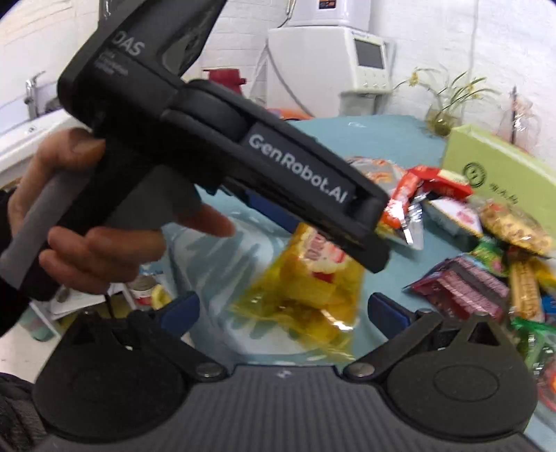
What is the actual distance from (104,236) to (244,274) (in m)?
0.112

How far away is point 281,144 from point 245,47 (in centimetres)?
111.4

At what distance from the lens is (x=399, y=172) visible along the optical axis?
229 mm

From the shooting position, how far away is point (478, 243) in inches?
7.74

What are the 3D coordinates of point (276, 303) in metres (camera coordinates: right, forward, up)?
(-0.007, 0.163, -0.047)

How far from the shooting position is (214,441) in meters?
0.033

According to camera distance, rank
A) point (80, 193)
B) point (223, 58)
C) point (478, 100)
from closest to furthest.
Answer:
point (80, 193), point (478, 100), point (223, 58)

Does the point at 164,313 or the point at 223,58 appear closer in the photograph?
the point at 164,313

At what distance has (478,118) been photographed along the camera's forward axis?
591mm

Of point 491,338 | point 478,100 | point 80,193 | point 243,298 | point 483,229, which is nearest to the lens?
point 491,338

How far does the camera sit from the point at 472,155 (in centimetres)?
27.0

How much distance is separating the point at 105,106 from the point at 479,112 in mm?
902

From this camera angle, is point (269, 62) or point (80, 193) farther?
point (269, 62)

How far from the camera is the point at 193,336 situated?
14.7 cm

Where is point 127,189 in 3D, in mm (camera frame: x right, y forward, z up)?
(-71, 99, 18)

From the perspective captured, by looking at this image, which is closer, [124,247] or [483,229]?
[124,247]

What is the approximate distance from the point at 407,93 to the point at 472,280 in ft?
2.793

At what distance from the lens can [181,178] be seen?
10.7 centimetres

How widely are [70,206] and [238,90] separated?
585 millimetres

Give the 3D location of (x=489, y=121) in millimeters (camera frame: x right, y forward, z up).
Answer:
(629, 565, 341)

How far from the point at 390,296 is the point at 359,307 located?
0.028m

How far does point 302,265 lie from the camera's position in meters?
0.153

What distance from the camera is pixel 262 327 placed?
154 mm
